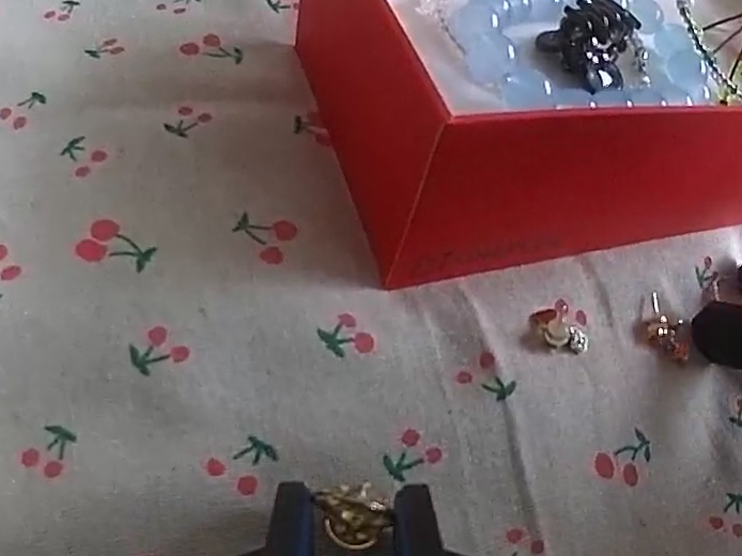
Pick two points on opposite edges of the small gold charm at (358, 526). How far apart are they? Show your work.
Actual span ~ 1.3 cm
Edge pixels: (348, 485), (364, 551)
Span in the image = sqrt((364 - 348)**2 + (551 - 485)**2) = 68 px
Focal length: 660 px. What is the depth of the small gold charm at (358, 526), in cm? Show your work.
Distance from the camera = focal length * actual span / span in the image = 660 * 1.3 / 68 = 12.6 cm
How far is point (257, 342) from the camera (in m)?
0.138
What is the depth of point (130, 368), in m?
0.131
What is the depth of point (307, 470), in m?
0.129
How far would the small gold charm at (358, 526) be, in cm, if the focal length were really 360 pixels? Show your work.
Distance from the camera = focal length * actual span / span in the image = 360 * 1.3 / 68 = 6.9 cm
